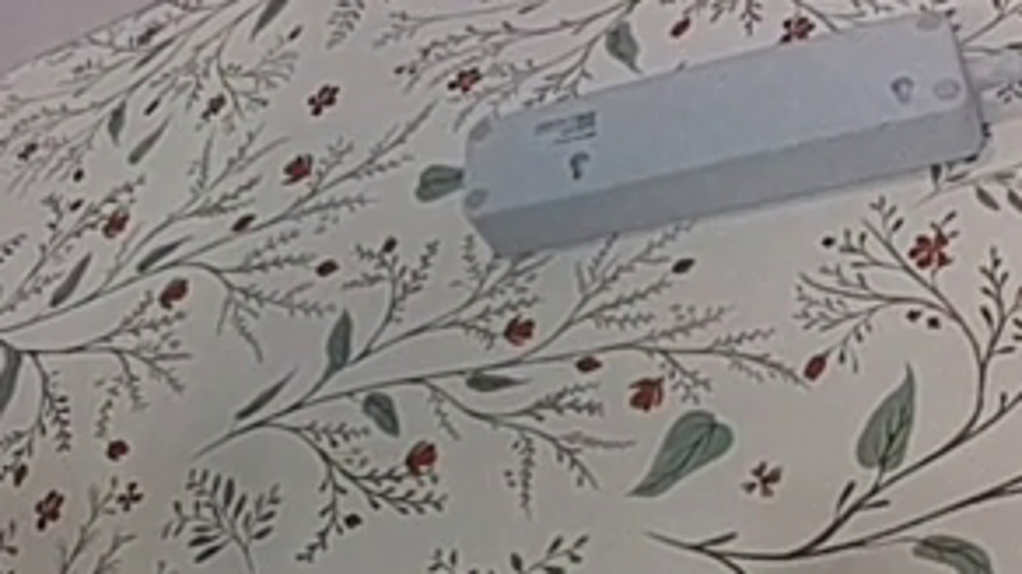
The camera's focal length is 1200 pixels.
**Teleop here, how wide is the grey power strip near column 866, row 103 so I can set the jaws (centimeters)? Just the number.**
4.7

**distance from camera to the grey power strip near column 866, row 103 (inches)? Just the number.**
13.3

